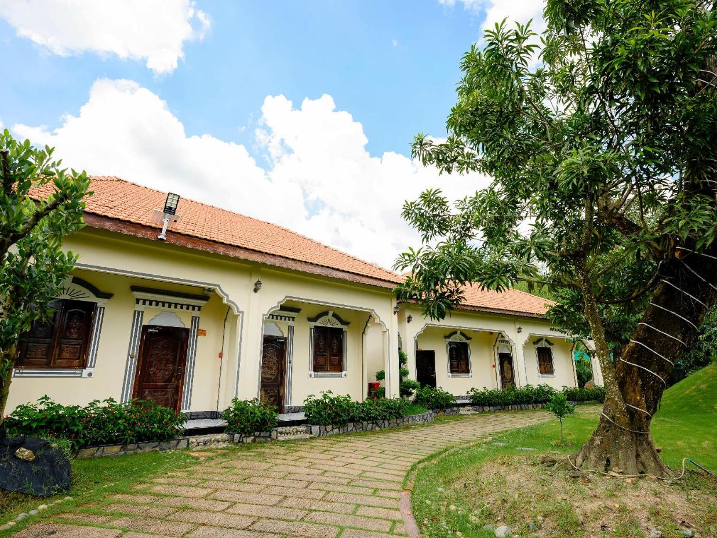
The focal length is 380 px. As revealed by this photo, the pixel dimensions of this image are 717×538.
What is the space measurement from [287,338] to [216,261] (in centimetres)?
298

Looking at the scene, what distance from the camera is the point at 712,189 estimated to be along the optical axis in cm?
375

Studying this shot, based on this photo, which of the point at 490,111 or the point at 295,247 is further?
the point at 295,247

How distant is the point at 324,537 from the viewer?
2769 mm

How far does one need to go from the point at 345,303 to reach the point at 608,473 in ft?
18.7

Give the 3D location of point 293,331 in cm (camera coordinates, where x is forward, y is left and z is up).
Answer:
(923, 164, -155)

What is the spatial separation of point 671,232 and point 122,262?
7047 millimetres

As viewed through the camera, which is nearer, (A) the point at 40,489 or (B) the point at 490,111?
(A) the point at 40,489

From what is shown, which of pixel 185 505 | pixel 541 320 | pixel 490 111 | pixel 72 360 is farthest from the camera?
pixel 541 320

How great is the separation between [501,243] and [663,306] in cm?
173

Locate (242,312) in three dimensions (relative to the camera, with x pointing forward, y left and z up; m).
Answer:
(7.08, 2.22, -0.82)

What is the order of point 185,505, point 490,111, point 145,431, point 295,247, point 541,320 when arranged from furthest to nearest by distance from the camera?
point 541,320, point 295,247, point 145,431, point 490,111, point 185,505

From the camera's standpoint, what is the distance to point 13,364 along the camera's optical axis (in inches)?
145

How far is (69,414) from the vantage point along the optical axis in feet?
16.3

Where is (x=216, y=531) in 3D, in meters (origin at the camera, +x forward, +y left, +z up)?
(2.79, 1.07, -1.97)

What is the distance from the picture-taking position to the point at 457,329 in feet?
41.6

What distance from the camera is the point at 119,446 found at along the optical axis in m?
5.19

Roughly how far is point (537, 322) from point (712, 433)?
7363 mm

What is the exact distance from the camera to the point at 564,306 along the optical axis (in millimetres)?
6762

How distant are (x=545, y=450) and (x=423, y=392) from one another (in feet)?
16.3

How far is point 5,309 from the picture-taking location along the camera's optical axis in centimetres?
350

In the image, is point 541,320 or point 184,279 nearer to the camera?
point 184,279

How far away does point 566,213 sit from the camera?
15.4 ft
